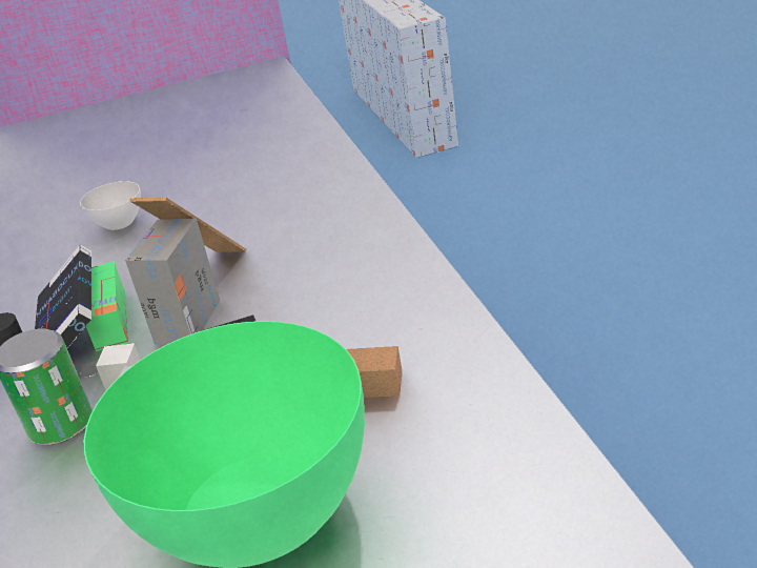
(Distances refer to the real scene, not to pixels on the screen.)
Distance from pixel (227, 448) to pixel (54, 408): 20.0 centimeters
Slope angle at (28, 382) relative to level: 90 degrees
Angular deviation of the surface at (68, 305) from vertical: 52 degrees
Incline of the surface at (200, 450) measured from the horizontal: 54 degrees
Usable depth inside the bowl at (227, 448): 13.0 centimeters
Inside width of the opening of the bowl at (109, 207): 9.0 centimeters
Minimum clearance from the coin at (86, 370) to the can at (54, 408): 4.4 centimeters
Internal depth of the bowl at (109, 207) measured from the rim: 4.7 centimeters
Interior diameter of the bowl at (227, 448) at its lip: 24.4 centimeters
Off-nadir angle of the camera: 57 degrees
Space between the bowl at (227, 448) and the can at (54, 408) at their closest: 13.1 centimeters
